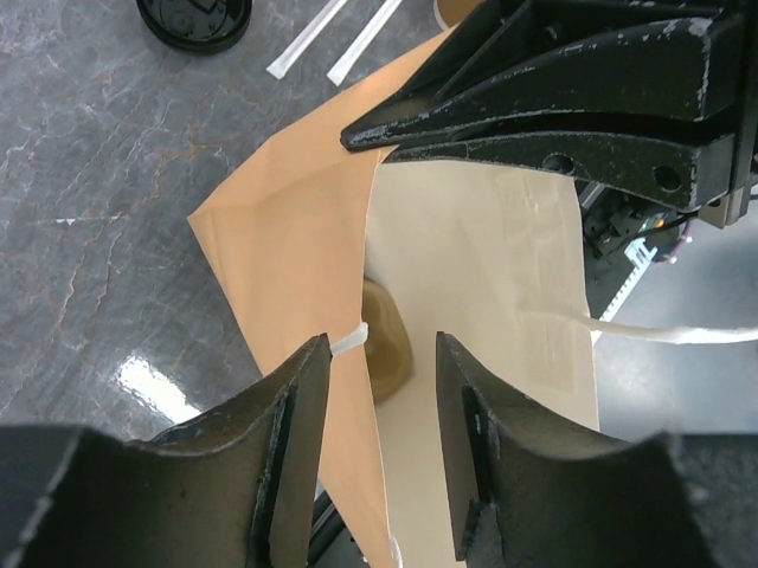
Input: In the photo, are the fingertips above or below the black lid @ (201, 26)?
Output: below
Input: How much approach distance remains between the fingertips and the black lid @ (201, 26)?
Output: 13.3 in
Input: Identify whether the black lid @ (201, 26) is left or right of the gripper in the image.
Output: left
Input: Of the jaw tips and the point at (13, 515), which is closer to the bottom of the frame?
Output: the point at (13, 515)
